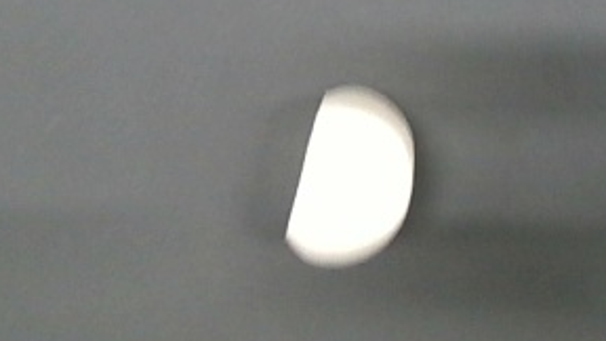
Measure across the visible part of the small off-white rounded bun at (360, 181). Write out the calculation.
True span ≈ 4.2 cm
Endpoints: (304, 167), (410, 194)
Apparent span = √((410 - 304)² + (194 - 167)²) = 109 px
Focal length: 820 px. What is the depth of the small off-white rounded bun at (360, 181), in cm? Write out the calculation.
Distance from the camera = focal length · true span / apparent span = 820 · 4.2 / 109 = 31.6 cm
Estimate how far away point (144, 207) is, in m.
0.340
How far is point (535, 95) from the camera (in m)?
0.321
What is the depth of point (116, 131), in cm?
33.2
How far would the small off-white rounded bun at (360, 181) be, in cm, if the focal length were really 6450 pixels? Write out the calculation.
Distance from the camera = focal length · true span / apparent span = 6450 · 4.2 / 109 = 248.5 cm
